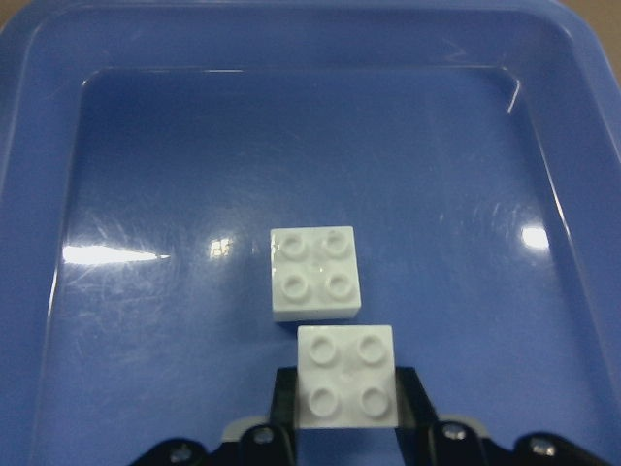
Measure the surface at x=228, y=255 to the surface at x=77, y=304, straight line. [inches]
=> roughly 2.4 in
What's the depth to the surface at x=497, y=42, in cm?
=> That's 22.6 cm.
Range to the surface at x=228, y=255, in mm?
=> The depth is 186 mm.
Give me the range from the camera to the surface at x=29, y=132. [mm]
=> Its depth is about 180 mm.
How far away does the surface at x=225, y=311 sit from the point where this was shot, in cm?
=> Its depth is about 17.7 cm.
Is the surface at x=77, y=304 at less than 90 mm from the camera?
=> No.
